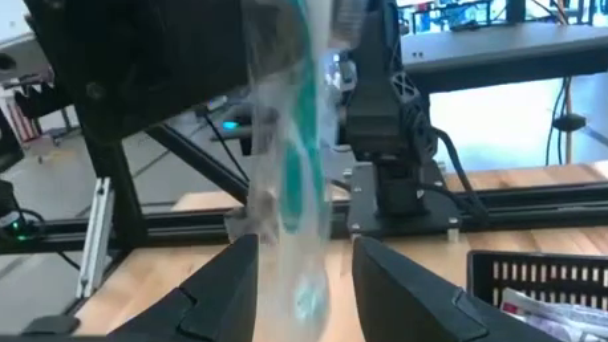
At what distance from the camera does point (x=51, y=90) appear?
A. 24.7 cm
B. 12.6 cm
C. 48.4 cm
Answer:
B
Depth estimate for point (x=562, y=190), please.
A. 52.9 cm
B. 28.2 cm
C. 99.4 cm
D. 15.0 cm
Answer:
A
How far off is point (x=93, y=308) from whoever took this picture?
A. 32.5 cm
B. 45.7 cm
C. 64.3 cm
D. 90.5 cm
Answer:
B
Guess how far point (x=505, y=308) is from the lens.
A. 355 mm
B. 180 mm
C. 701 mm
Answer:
A
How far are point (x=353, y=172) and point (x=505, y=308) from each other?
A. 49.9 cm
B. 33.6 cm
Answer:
B
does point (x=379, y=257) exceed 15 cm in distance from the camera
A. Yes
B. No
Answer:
B
